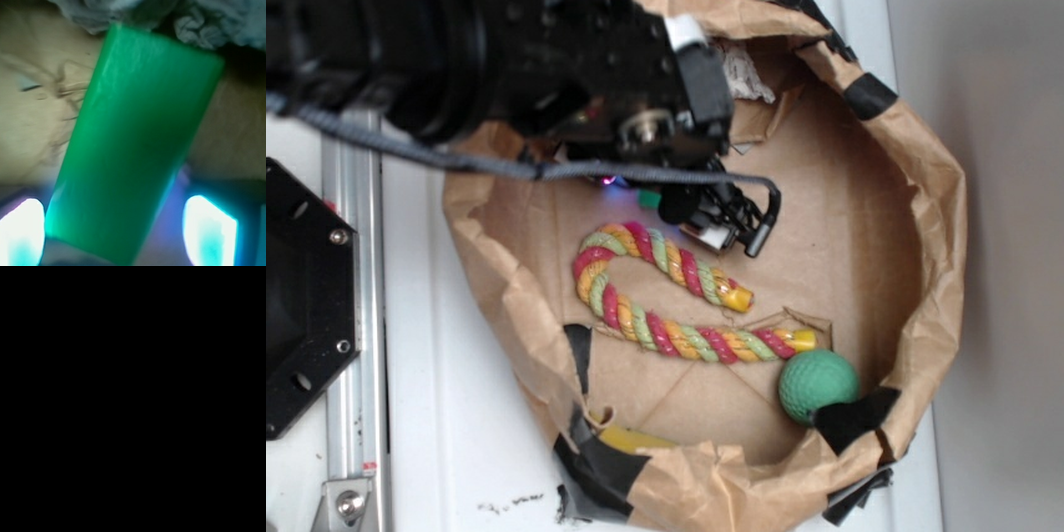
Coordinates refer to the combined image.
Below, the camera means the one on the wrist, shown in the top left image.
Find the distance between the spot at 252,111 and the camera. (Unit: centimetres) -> 9.2 cm
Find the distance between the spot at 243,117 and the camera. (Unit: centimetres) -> 9.2 cm
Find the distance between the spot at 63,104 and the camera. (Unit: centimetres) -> 8.2 cm
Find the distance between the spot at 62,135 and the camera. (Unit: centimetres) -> 8.3 cm
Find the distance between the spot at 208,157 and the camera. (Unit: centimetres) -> 9.2 cm
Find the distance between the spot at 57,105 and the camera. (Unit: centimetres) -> 8.1 cm
